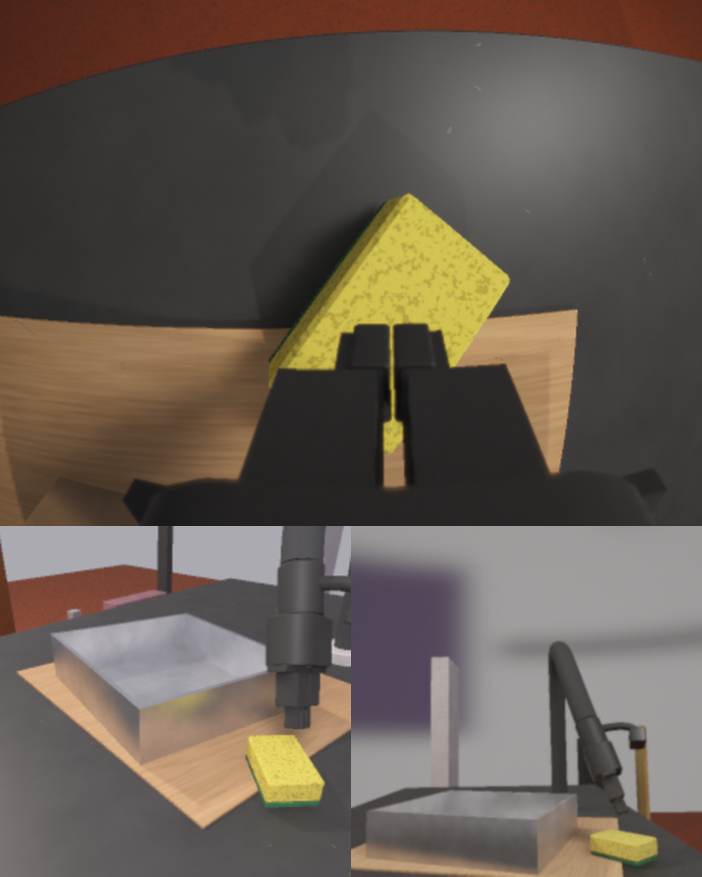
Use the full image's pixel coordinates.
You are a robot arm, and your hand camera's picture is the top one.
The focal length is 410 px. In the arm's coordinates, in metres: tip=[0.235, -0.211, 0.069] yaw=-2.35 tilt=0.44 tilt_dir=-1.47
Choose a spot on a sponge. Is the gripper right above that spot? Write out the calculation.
Sponge: pixel (397, 288)
Where the gripper would land: (365, 328)
Offset right in the image ≈ 0.011 m
Offset up in the image ≈ 0.013 m
Image right, in the arm's axes = (cos(yaw), sin(yaw)) = (cos(-2.35), sin(-2.35)) = (-0.703, -0.711)
Image up, in the arm's axes = (-sin(yaw), cos(yaw)) = (0.711, -0.703)
Move = offset right * image right + offset up * image up = 0.011 * (-0.703, -0.711) + 0.013 * (0.711, -0.703) = (0.002, -0.017) m
Target = tip + move = (0.235, -0.211) + (0.002, -0.017) = (0.237, -0.228) m
Distance to move = sqrt(0.002^2 + (-0.017)^2) = 0.017 m
Lined up (within 0.02 m)? 0.017 < 0.02, so yes
